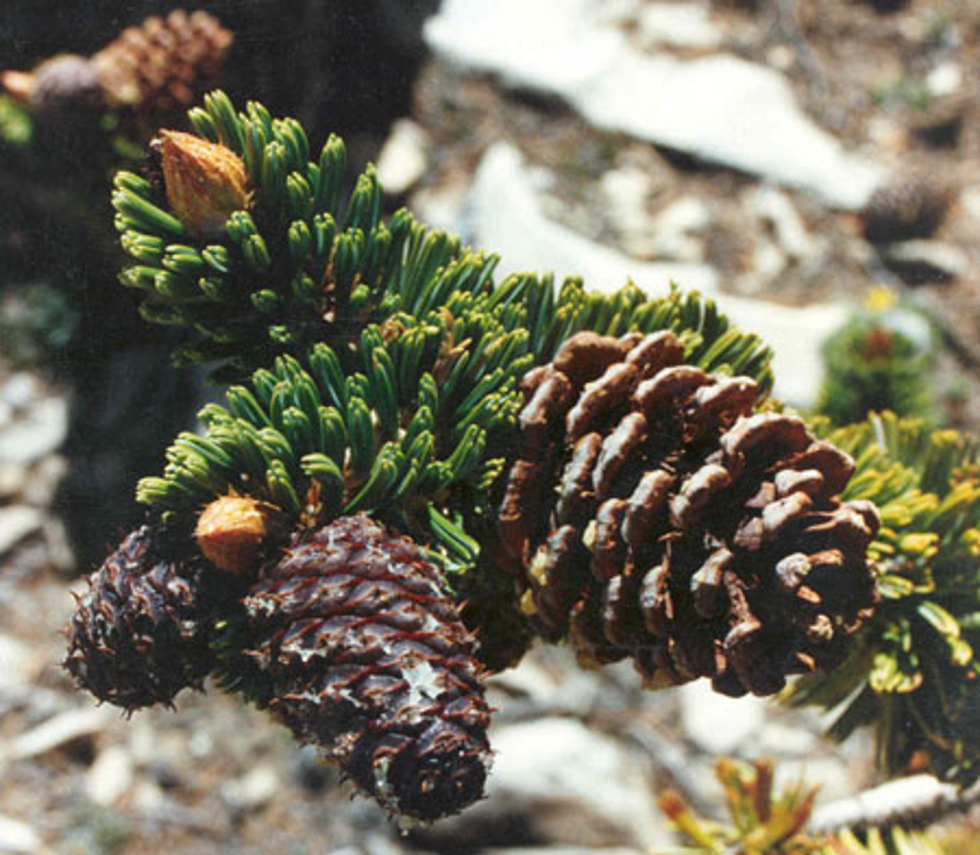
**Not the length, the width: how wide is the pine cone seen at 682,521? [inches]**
Close to 2 in.

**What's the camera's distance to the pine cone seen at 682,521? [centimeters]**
I'd estimate 26 cm.

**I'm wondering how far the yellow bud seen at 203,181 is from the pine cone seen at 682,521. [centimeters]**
Roughly 10 cm.

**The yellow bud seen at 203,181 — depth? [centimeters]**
Roughly 25 cm from the viewpoint.

